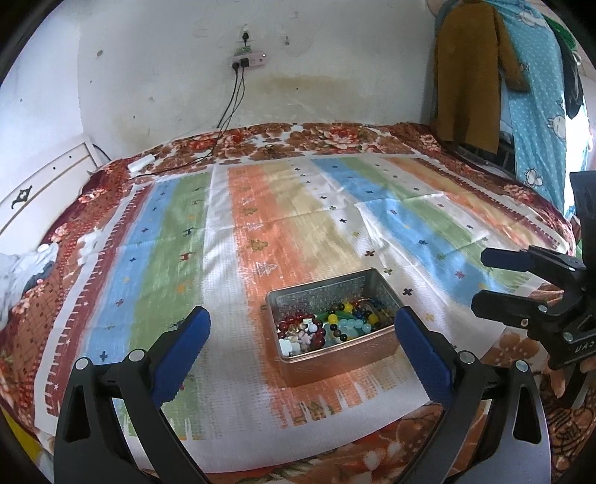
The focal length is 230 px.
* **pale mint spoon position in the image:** not in the image
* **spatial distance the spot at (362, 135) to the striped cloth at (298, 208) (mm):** 762
